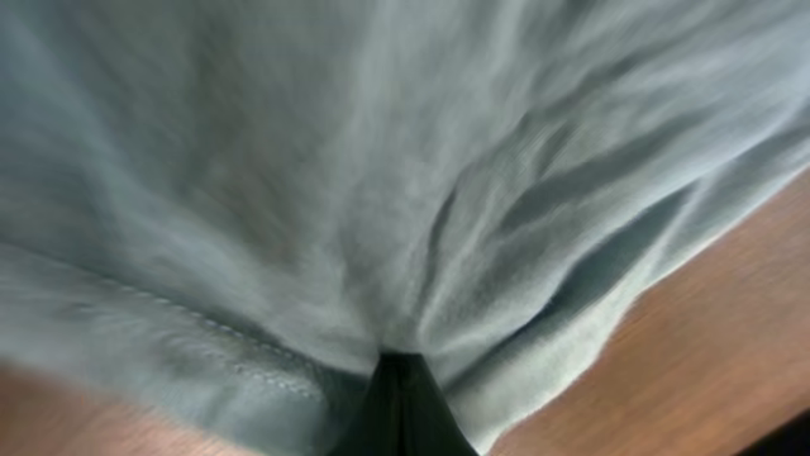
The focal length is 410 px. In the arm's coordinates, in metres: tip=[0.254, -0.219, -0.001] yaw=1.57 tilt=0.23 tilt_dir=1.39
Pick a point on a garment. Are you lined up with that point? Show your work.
Garment: at (324, 183)
Going straight down, the gripper lands at: (393, 343)
Offset right in the picture ≈ -0.013 m
Offset up in the picture ≈ 0.045 m
Picture right, in the arm's axes = (cos(yaw), sin(yaw)) = (cos(1.57), sin(1.57)) = (0.001, 1.000)
Picture up, in the arm's axes = (-sin(yaw), cos(yaw)) = (-1.000, 0.001)
Move = offset right × picture right + offset up × picture up = -0.013 × (0.001, 1.000) + 0.045 × (-1.000, 0.001) = (-0.045, -0.013) m
Goal = tip + move = (0.254, -0.219) + (-0.045, -0.013) = (0.209, -0.232) m
Length of the move = √((-0.045)² + (-0.013)²) = 0.047 m
Lined up (within 0.02 m)? 0.047 ≥ 0.02, so no
